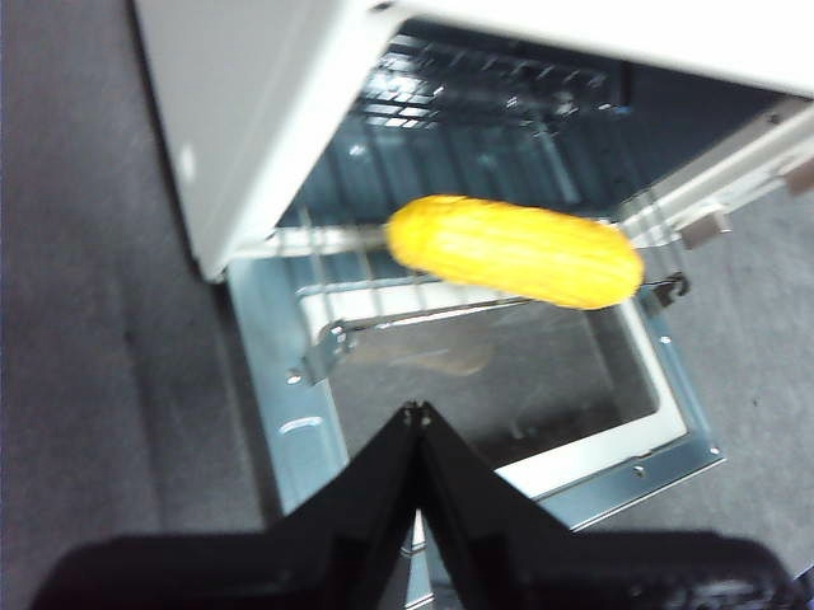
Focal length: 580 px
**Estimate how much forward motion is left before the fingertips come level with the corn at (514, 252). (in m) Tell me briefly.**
0.151 meters in the pointing direction.

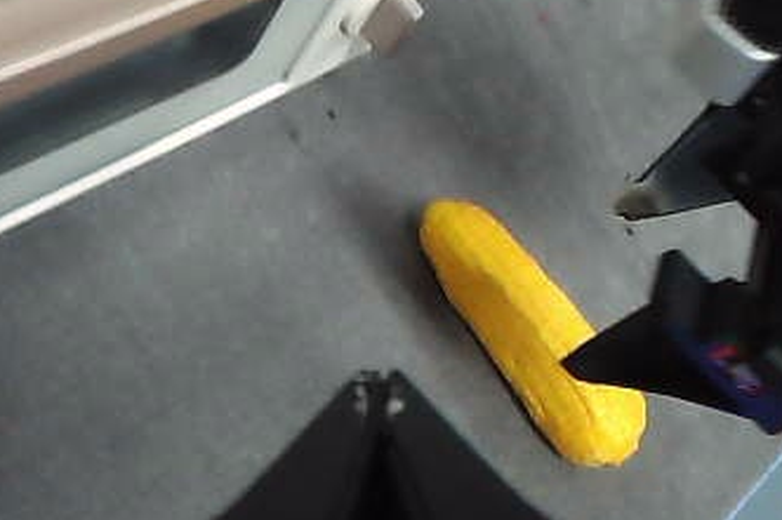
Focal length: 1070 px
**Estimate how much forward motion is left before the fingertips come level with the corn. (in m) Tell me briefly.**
0.294 meters in the pointing direction.

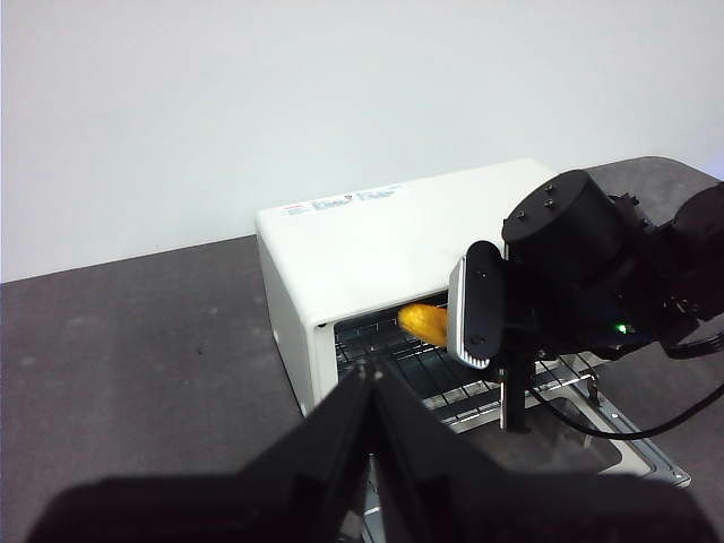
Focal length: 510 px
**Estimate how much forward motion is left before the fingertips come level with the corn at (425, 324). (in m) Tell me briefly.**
0.216 meters in the pointing direction.

